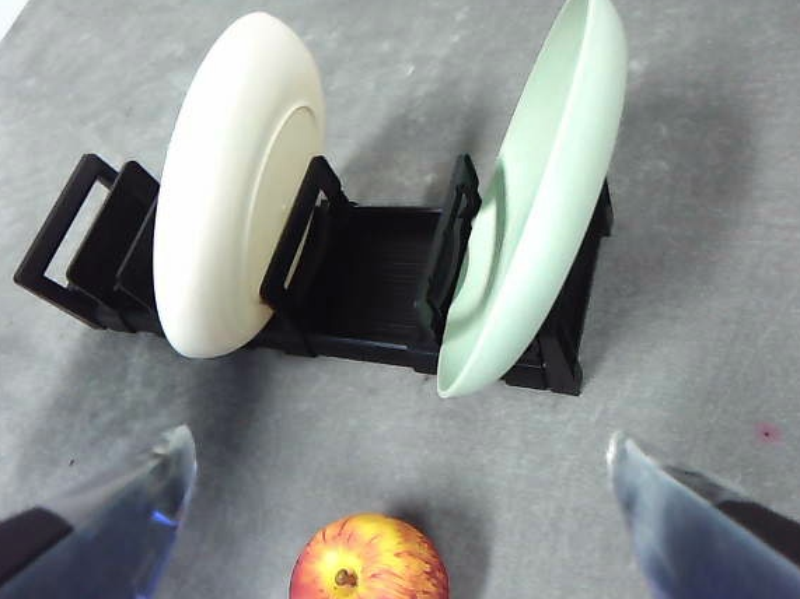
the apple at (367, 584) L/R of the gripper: left
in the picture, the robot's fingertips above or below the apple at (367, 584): above
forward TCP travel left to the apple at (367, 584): 4 in
